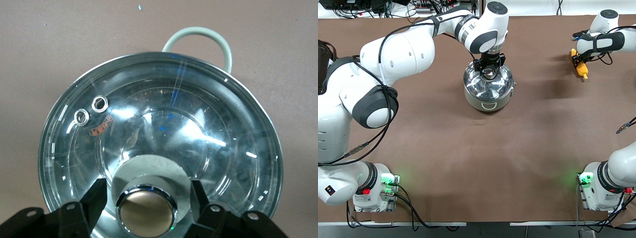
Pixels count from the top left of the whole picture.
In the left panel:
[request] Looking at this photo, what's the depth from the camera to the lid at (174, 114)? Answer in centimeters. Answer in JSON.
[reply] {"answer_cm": 17.6}
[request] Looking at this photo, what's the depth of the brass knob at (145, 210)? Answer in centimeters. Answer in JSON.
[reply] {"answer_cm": 12.8}
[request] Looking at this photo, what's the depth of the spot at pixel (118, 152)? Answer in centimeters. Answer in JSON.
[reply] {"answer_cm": 18.0}
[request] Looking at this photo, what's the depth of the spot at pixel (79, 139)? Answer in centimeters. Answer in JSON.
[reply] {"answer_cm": 19.0}
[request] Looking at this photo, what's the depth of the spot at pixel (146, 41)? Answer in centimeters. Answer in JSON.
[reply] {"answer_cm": 30.5}
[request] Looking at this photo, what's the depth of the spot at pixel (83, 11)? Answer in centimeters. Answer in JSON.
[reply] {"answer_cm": 30.6}
